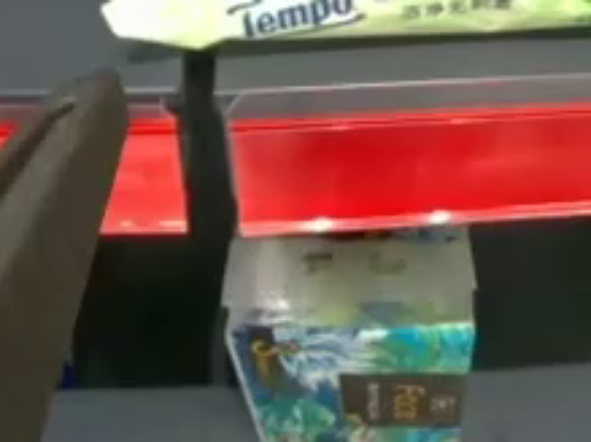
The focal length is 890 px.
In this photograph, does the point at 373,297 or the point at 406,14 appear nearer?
the point at 406,14

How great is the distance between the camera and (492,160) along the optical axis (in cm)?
28.1

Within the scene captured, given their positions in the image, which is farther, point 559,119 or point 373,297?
point 373,297

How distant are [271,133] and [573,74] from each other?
0.322ft

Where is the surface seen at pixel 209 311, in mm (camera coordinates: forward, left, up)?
(719, 65, -70)

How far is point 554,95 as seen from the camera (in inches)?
10.78

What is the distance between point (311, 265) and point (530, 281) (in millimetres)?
277

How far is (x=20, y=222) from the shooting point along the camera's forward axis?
0.319 ft

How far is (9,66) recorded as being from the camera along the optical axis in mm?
300

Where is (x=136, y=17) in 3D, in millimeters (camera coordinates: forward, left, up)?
(275, 49, 63)

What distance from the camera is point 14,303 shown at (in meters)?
0.094

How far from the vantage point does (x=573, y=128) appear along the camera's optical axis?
274 mm

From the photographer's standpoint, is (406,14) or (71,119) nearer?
(71,119)

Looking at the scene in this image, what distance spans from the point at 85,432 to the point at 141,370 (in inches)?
2.27

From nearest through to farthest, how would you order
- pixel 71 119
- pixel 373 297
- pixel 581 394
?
pixel 71 119 < pixel 373 297 < pixel 581 394

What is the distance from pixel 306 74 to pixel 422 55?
38 mm

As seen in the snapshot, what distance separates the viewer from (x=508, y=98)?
0.275 m

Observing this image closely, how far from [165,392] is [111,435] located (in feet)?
0.152

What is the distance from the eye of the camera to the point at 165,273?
73.5 cm

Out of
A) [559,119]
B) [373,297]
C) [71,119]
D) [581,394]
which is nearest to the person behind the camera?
[71,119]

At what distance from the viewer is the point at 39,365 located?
100 millimetres

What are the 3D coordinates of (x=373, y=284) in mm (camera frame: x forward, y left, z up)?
(475, -43, -33)
